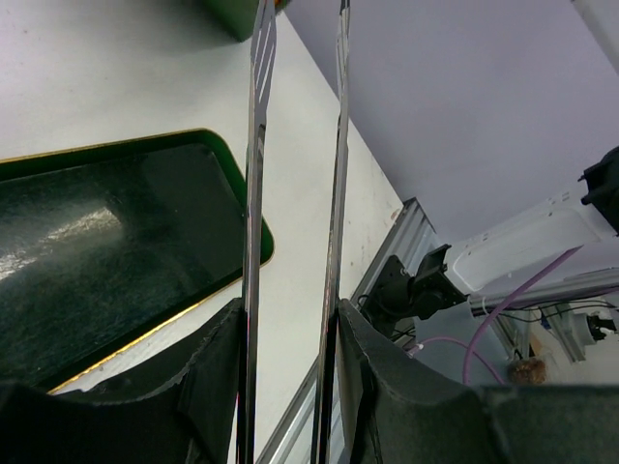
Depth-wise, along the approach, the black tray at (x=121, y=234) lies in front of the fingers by 16.7 cm.
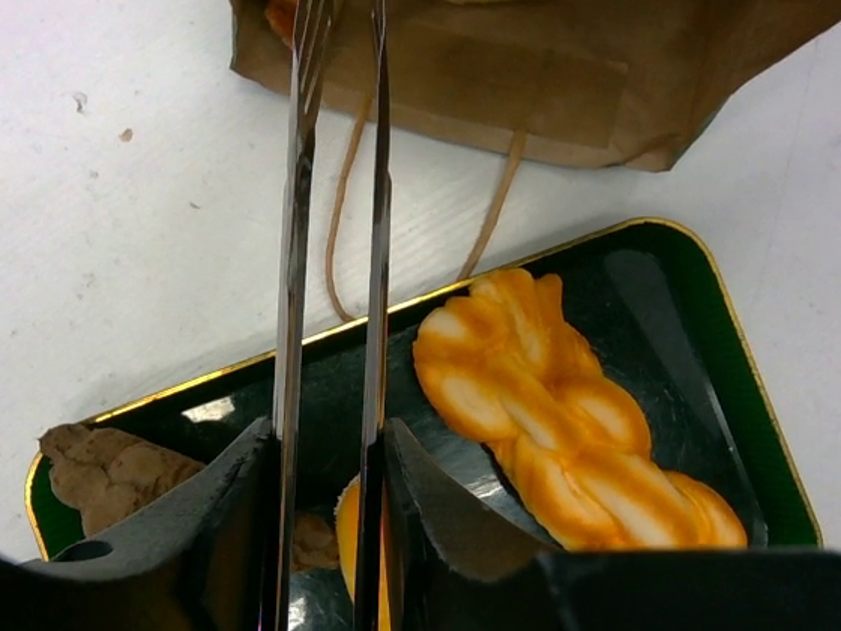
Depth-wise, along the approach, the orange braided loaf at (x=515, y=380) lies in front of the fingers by 6.2 cm.
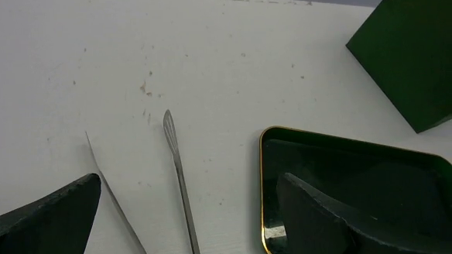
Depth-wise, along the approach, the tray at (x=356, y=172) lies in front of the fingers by 16.0 cm.
